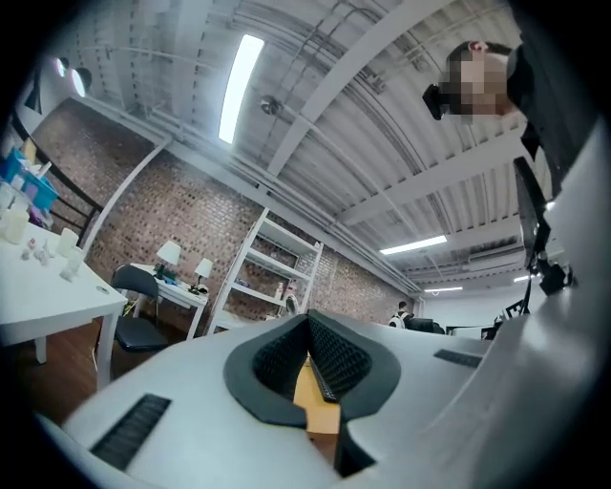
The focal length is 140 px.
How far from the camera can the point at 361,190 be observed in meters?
2.156

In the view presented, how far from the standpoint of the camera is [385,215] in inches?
96.42

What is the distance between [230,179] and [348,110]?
77.85 inches

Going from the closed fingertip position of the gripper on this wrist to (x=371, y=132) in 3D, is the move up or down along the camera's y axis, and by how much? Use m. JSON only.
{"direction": "up", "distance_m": 1.318}

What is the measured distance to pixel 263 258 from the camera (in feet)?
5.157

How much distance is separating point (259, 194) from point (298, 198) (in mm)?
684

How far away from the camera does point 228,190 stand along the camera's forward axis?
6.788 feet

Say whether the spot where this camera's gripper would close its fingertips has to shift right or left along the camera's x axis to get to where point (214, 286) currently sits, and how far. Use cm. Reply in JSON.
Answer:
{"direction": "left", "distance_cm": 126.5}

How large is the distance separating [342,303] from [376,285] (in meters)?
1.366

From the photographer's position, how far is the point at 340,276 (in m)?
2.930

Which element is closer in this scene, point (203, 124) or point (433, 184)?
point (433, 184)

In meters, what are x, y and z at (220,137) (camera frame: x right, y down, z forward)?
(-0.992, -1.201, 1.282)

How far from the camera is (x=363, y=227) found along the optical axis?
2.973 m

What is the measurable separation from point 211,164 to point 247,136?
0.776m

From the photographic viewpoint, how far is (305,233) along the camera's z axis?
2703 millimetres

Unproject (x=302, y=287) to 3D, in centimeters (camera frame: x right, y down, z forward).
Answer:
(-8.5, 77.2, 241.6)

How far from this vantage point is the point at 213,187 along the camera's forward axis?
194.2cm

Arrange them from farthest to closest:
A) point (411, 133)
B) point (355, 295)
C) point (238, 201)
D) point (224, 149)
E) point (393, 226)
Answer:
point (355, 295) → point (393, 226) → point (238, 201) → point (224, 149) → point (411, 133)

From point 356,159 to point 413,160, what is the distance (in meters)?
0.743

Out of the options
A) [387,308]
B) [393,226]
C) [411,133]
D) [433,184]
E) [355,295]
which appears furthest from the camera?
[387,308]

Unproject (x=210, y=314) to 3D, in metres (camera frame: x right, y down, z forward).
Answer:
(-1.286, 0.968, 1.594)

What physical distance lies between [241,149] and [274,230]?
61.08 inches

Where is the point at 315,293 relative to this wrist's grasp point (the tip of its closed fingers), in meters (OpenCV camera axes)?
(0.145, 0.884, 2.422)

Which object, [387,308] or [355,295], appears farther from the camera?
[387,308]

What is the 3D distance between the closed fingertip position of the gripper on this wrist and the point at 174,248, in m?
1.484

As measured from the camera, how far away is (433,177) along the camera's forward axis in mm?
1339
